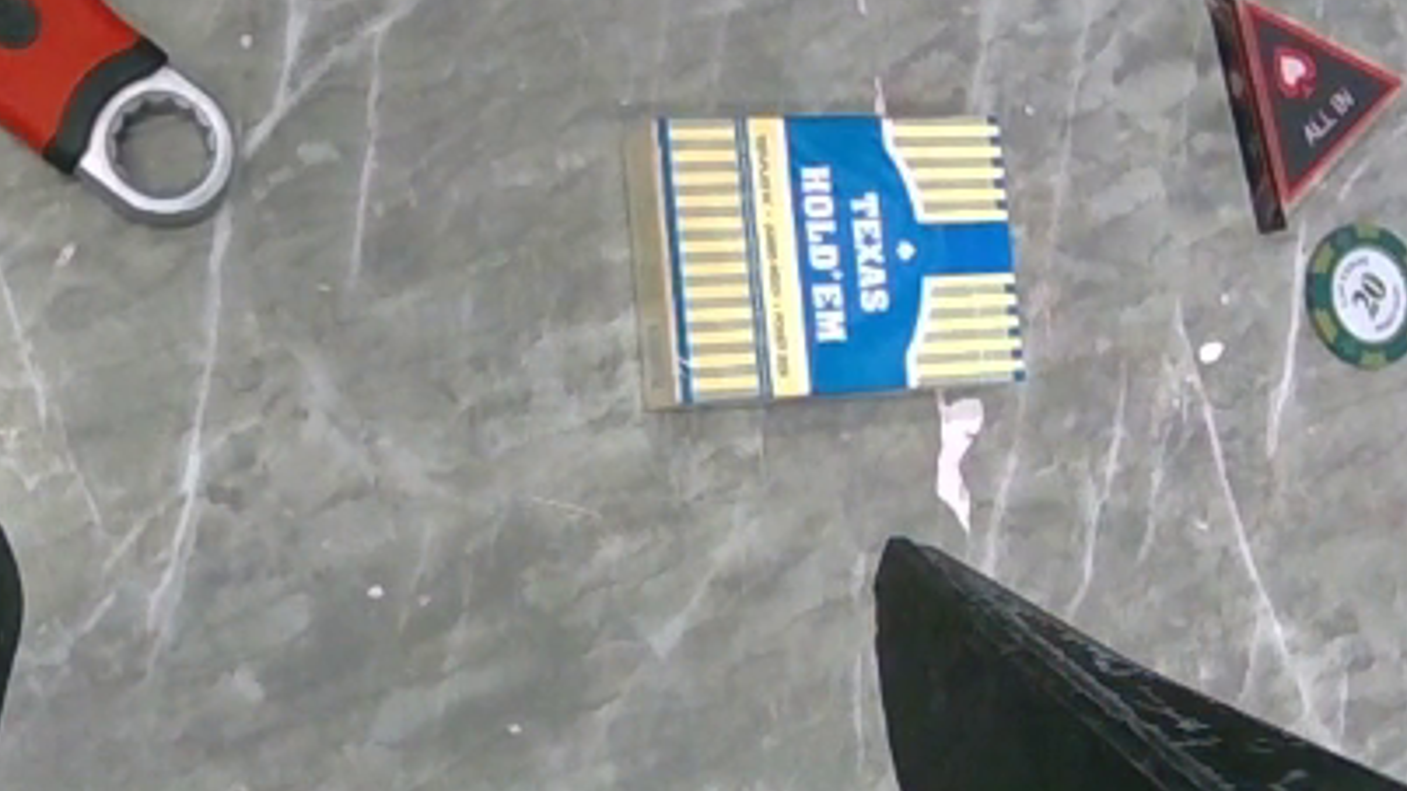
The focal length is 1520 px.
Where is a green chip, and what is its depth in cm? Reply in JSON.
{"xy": [1363, 278], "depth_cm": 41.6}
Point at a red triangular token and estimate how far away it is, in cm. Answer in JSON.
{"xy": [1314, 89], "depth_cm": 41.0}
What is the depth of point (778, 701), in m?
0.360
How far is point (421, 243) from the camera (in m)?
0.345
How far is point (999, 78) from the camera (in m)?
0.391
